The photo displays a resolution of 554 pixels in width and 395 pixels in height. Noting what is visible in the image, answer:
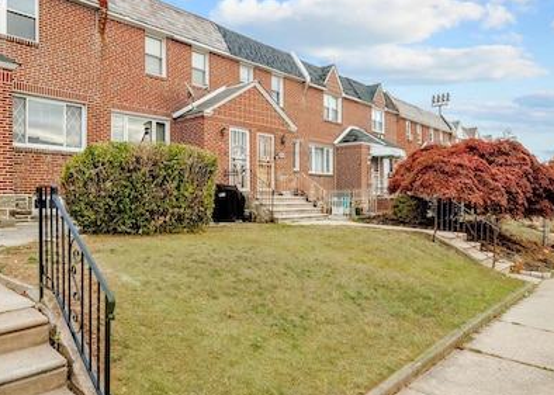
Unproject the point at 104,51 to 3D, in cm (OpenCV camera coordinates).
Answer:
(-577, -491, 1355)

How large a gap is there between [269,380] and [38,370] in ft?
6.49

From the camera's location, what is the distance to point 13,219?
9061 millimetres

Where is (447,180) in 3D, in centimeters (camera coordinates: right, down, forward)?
(510, -54, 1420)

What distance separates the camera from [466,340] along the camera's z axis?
645 centimetres

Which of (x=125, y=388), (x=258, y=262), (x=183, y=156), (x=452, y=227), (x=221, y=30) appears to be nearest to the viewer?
(x=125, y=388)

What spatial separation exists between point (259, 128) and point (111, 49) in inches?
257

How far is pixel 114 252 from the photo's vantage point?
6535mm

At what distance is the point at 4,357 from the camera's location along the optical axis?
311 cm

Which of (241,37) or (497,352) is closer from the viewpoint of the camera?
(497,352)

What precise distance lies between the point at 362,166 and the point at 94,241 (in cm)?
1979

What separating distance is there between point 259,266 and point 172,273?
1635 mm

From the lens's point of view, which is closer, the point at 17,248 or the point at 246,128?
the point at 17,248

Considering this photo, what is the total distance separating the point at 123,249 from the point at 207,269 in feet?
5.14

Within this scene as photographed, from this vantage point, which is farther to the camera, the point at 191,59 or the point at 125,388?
the point at 191,59

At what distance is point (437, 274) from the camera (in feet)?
31.9

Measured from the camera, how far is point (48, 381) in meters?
3.07

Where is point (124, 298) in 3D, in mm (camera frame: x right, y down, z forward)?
(-1741, 1152, 4710)

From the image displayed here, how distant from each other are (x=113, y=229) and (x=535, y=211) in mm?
14372

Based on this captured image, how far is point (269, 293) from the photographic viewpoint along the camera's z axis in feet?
20.0

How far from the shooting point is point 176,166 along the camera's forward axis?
8.84 meters

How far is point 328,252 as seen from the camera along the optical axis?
370 inches

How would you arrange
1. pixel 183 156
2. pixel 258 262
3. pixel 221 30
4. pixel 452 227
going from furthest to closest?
1. pixel 221 30
2. pixel 452 227
3. pixel 183 156
4. pixel 258 262
